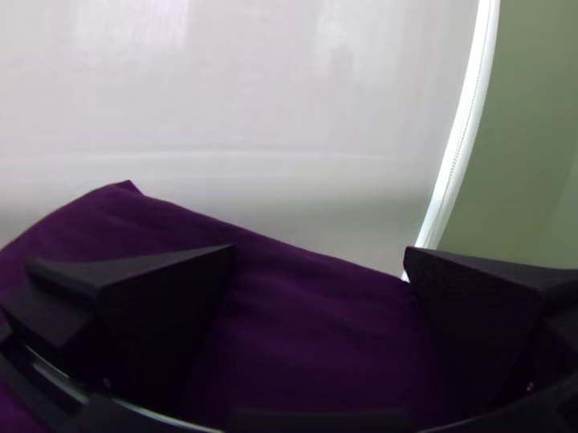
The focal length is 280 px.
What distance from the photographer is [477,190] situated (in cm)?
39.4

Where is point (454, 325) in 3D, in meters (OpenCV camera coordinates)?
(0.048, 0.035, 0.068)

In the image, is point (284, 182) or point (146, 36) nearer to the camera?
point (146, 36)

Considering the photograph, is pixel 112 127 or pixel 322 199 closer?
pixel 112 127

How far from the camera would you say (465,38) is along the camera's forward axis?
0.29 metres

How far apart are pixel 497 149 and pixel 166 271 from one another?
1.564 feet

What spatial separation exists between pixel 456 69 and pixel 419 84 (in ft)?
0.28

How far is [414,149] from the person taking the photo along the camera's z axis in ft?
1.18

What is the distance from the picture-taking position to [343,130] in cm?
30.9

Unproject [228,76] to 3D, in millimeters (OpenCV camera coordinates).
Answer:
(-63, -134, 241)

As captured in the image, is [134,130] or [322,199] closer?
[134,130]

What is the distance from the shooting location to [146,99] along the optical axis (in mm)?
227

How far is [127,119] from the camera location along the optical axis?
22.9 centimetres

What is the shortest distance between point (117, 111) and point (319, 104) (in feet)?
0.71

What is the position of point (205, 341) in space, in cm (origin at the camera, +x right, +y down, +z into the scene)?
(-2.9, 4.3, 8.5)

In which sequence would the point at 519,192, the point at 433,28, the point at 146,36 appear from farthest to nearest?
the point at 519,192, the point at 433,28, the point at 146,36

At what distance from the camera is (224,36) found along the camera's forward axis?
21.8cm

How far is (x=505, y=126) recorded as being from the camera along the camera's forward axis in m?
0.32

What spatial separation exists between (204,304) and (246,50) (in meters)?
0.24

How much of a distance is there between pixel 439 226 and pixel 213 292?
0.47 meters

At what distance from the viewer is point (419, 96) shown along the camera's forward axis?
1.039 feet

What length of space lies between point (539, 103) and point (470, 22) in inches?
6.59

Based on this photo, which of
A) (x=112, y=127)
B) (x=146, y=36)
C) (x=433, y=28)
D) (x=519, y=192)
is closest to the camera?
(x=146, y=36)
